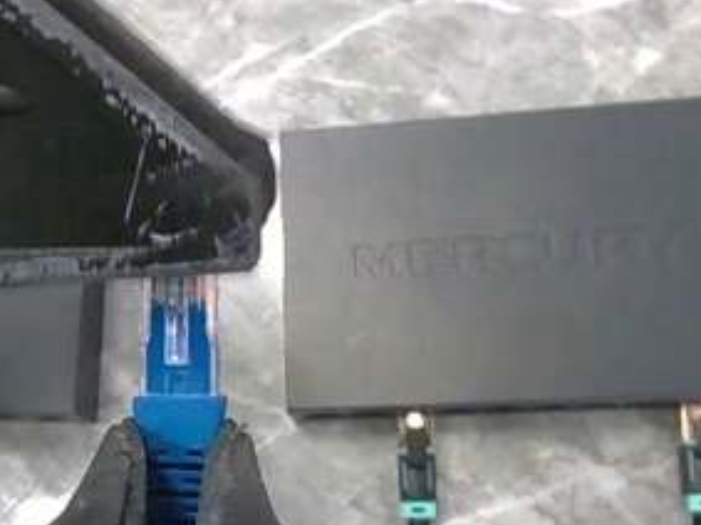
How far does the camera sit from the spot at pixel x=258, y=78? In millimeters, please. about 382mm
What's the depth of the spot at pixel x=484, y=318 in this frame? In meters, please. about 0.323m
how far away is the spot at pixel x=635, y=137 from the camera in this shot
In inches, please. about 13.3in
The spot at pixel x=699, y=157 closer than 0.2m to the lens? no
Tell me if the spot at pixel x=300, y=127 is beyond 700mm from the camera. no
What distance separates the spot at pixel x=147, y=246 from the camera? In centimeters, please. about 12.7cm
